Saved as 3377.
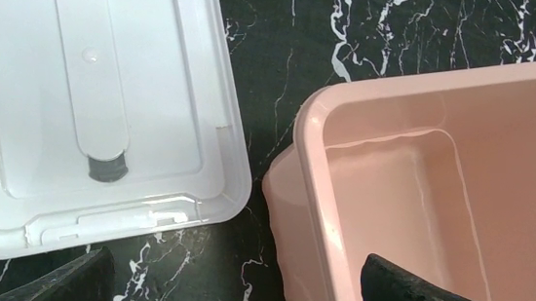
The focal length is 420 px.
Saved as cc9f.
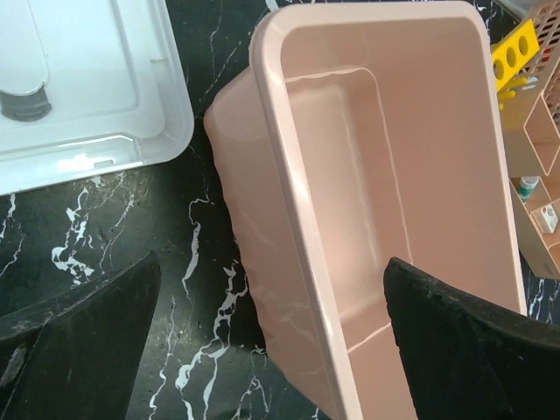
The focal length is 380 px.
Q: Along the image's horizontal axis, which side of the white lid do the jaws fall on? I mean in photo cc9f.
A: right
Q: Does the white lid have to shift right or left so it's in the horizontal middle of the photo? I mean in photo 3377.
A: right
